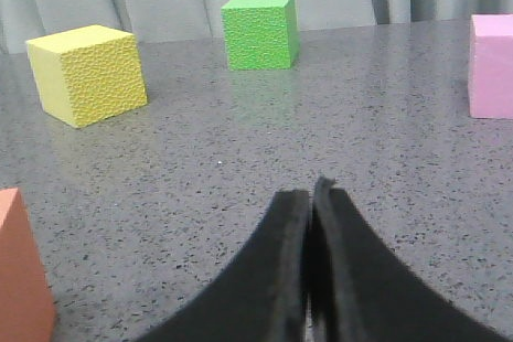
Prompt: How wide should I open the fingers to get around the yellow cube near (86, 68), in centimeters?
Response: That'd be about 8.2cm.

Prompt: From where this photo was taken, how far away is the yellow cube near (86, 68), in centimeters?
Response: About 40.2cm from the camera.

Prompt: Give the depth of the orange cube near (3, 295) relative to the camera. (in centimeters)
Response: It's about 17.5cm away.

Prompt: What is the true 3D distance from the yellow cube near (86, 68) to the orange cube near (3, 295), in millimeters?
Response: approx 252mm

